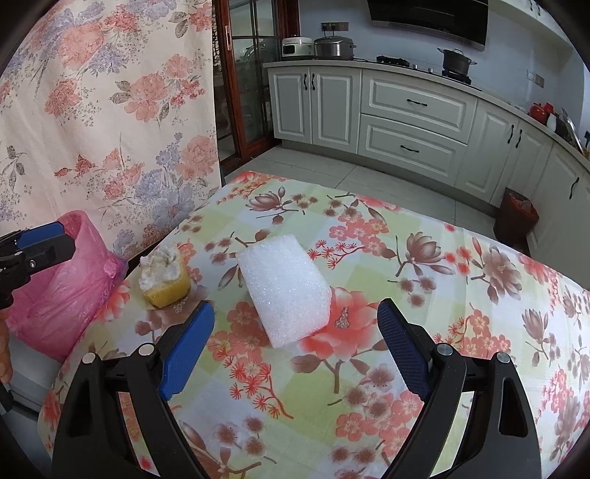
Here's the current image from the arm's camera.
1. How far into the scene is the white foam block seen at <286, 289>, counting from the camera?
0.149 m.
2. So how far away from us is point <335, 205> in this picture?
0.302 m.
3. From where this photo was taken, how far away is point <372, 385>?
0.148 m.
